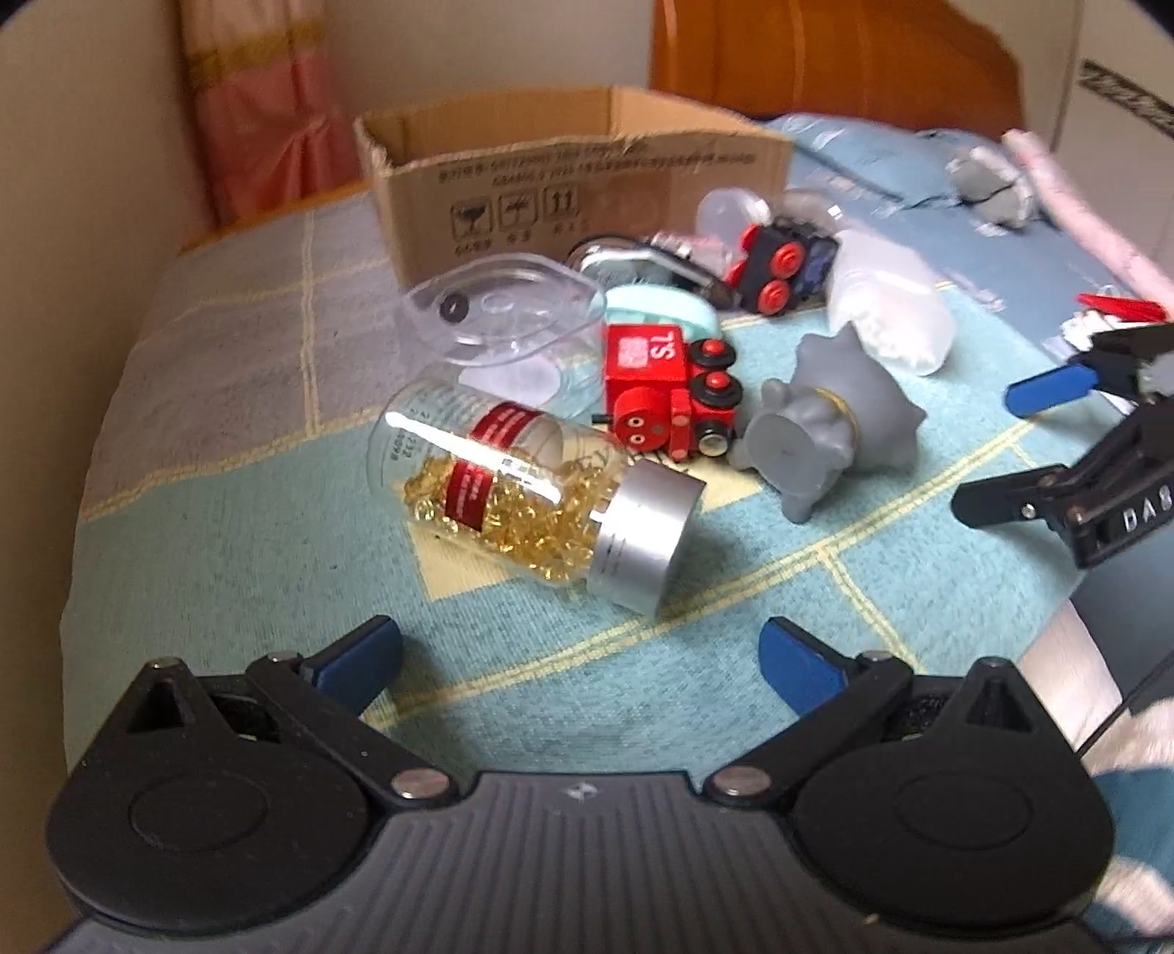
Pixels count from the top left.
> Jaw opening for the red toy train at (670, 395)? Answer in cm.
Best guess: 4.8 centimeters.
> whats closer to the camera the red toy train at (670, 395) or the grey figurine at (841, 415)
The grey figurine is nearer.
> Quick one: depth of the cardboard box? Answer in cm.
I'd estimate 23.1 centimeters.
